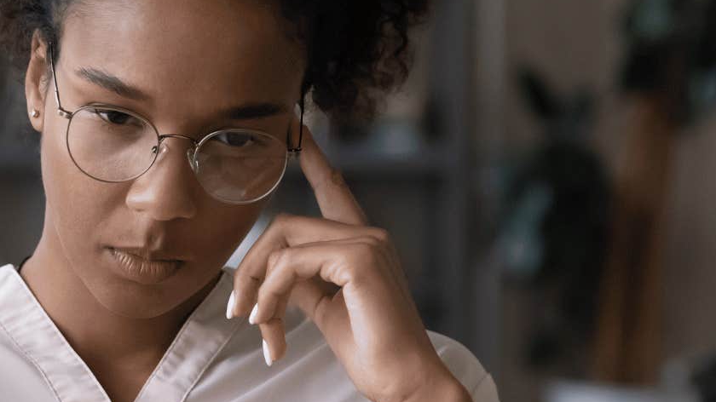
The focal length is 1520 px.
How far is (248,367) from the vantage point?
123cm

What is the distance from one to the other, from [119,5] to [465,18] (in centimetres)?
374

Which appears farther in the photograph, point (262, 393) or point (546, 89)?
point (546, 89)

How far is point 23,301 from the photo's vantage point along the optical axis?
1.19m

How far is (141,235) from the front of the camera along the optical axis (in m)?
1.11

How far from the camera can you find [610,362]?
4653 mm

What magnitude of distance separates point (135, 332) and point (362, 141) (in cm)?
357

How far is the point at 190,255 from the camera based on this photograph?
3.72 ft

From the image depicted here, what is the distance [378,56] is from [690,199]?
4019 mm

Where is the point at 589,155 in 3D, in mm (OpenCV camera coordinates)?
(673, -134, 4562)

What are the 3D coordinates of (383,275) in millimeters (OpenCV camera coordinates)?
(18, 54, 1114)

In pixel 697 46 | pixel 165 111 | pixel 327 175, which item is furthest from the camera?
pixel 697 46

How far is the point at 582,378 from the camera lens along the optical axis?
4952mm

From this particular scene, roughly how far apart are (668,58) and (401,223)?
1001 millimetres

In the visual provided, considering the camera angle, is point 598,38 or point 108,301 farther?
point 598,38

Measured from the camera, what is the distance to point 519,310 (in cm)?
511

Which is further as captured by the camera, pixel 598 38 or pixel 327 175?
pixel 598 38

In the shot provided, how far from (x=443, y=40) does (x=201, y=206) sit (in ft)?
12.5

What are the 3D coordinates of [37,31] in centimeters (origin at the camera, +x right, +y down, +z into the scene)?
(-26, -14, 121)

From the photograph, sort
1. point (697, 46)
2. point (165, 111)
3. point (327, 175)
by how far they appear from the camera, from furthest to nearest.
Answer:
point (697, 46) > point (327, 175) > point (165, 111)

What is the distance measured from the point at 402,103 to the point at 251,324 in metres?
3.54

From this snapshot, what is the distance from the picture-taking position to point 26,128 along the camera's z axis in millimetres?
1431

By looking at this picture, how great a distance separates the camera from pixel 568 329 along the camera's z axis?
474 cm
